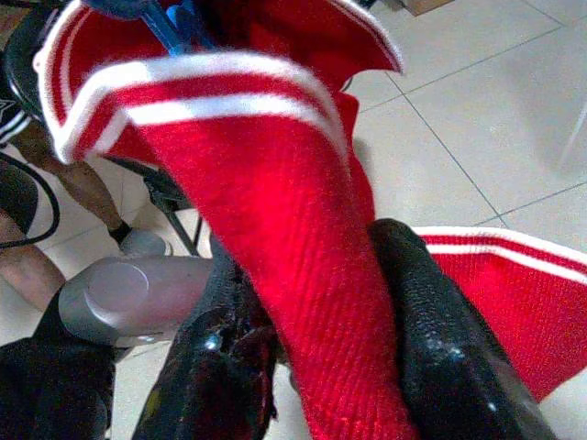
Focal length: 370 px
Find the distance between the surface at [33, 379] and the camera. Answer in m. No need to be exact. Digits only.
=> 0.29
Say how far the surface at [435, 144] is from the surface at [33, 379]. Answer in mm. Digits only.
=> 1059
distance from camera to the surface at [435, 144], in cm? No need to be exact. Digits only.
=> 109
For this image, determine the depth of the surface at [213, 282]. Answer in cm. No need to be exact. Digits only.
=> 7
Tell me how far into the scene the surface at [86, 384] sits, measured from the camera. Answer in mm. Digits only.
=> 304
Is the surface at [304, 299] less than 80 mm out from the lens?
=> yes
